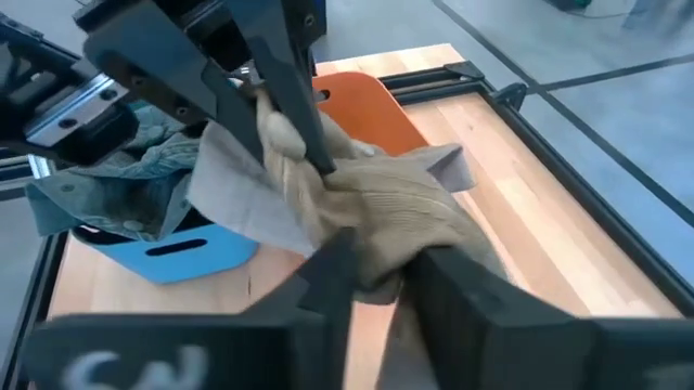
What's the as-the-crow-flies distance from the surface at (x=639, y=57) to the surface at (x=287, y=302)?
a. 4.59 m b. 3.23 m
b.
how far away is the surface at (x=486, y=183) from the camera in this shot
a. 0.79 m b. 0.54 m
b.
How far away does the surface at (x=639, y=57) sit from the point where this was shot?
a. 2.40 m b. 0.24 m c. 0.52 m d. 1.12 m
a.
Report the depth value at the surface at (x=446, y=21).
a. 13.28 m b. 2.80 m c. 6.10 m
b.
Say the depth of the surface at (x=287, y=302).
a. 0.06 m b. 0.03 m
a.
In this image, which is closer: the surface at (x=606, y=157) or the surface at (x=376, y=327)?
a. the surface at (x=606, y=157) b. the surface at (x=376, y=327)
b.
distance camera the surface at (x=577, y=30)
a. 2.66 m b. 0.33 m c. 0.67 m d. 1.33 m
a.
